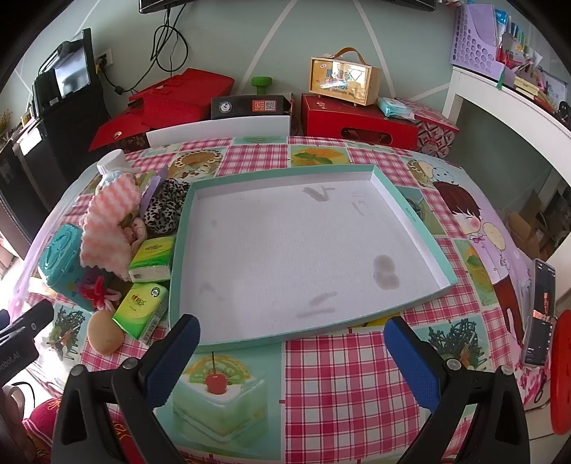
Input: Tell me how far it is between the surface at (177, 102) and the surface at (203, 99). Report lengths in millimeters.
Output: 70
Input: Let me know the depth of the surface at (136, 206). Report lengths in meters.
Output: 0.238
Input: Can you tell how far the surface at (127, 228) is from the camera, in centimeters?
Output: 23.5
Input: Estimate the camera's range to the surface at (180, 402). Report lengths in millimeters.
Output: 135
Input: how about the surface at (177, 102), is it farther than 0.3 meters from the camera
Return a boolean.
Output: true
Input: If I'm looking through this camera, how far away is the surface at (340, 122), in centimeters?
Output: 52.2
